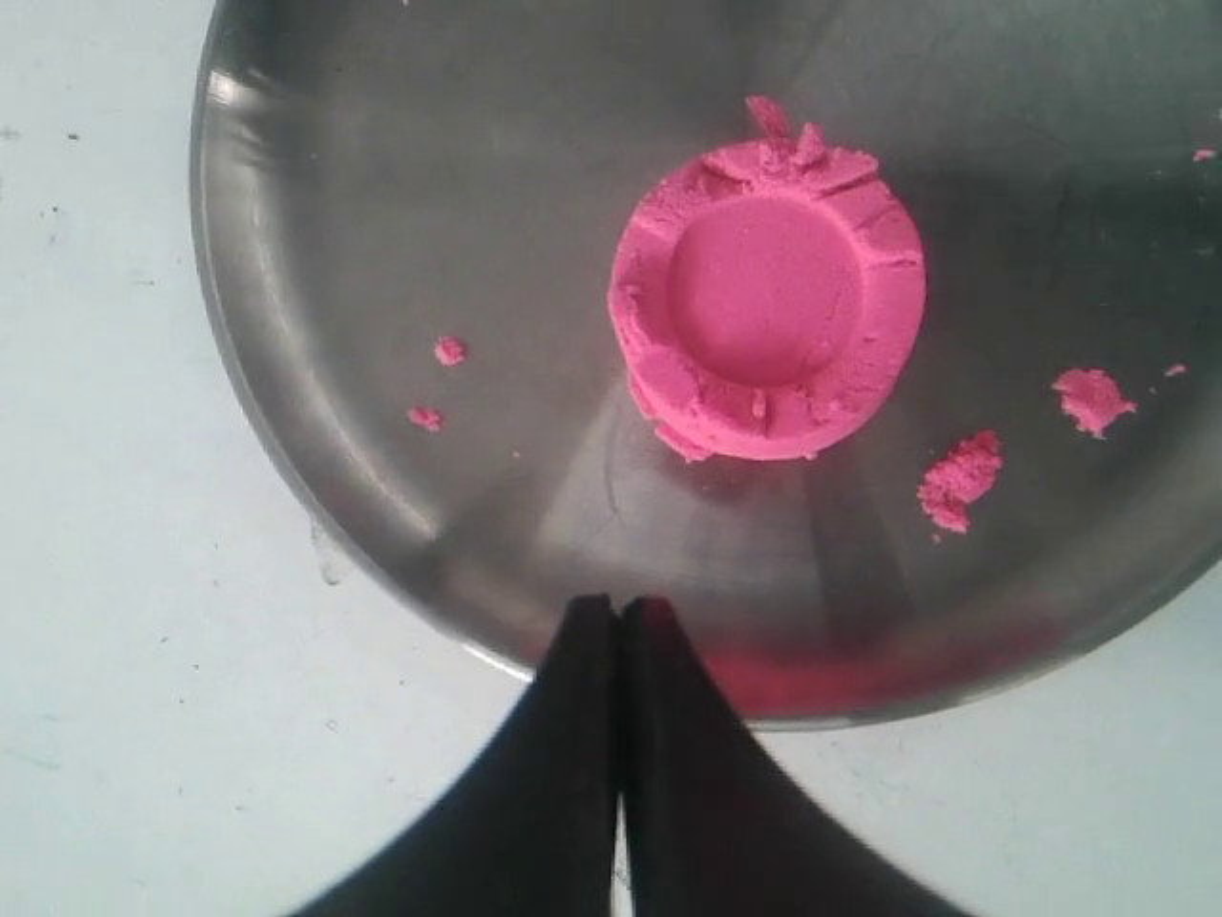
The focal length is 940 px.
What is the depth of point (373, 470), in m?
0.221
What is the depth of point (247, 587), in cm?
23.0
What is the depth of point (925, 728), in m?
0.201
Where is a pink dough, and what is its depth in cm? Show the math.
Position in the image: (766, 297)
Edges: (661, 184), (873, 414)
Size in the image = sqrt((873 - 661)^2 + (414 - 184)^2) = 313 px
Physical size: about 6.2 cm
Distance from the camera = focal length * physical size / size in the image = 940 * 6.2 / 313 = 18.6 cm
